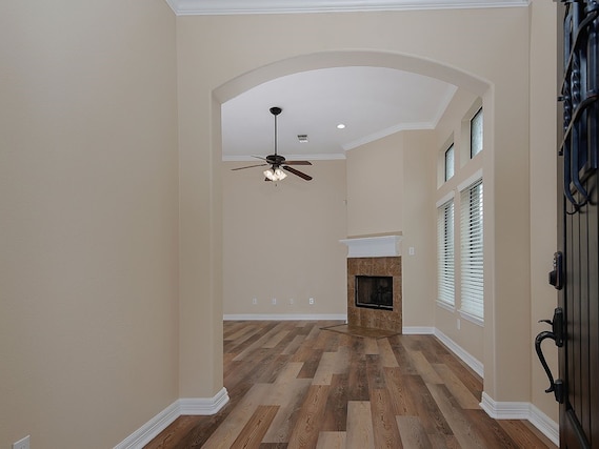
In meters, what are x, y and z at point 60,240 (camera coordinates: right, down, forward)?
(-1.05, 0.07, 1.97)

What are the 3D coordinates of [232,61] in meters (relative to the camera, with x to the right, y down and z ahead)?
(-0.50, -1.22, 3.35)

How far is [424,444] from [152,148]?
8.18 feet

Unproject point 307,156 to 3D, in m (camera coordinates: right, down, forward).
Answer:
(0.17, -1.36, 8.90)

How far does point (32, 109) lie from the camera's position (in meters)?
1.82

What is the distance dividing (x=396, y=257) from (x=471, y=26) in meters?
4.28

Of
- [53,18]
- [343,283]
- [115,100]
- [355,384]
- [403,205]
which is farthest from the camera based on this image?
[343,283]

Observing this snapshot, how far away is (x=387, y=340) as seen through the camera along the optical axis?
639 cm

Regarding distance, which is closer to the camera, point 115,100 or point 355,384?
point 115,100

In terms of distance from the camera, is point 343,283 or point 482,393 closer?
point 482,393

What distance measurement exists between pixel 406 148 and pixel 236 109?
2705 mm

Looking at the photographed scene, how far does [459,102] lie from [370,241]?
2894 millimetres

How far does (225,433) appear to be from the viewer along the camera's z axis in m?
2.86

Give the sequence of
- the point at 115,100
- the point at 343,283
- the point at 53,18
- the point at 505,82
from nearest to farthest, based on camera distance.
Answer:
the point at 53,18 < the point at 115,100 < the point at 505,82 < the point at 343,283

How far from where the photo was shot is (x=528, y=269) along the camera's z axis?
3114 millimetres

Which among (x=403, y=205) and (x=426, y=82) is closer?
(x=426, y=82)

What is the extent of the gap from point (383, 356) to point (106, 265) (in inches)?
149

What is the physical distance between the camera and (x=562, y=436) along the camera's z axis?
1.69m

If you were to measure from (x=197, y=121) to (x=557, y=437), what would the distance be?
3132 millimetres

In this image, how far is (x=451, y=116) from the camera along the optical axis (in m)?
5.79

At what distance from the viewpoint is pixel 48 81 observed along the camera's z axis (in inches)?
75.7

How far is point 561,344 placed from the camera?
1.59 metres

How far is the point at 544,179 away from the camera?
289cm
